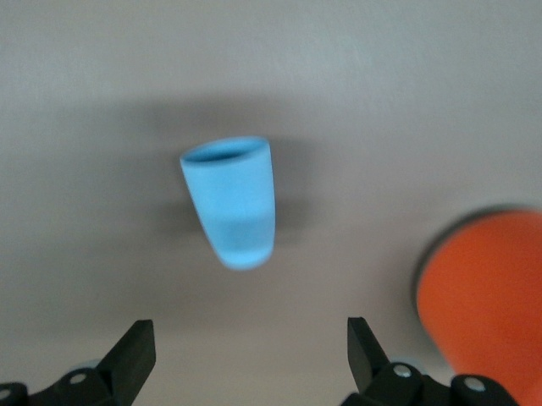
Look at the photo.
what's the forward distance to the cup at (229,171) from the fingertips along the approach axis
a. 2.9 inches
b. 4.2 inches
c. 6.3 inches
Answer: b.
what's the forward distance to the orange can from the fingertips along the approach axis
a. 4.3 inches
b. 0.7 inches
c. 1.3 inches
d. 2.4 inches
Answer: a.
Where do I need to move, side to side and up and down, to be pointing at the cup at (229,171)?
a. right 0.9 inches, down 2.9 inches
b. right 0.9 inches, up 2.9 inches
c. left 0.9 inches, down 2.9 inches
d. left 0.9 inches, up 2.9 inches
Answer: d.
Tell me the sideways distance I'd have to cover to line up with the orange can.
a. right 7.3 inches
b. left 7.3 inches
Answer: a.
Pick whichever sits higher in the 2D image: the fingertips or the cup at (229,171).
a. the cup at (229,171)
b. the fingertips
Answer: a.
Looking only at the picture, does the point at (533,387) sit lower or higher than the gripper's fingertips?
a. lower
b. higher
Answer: a.
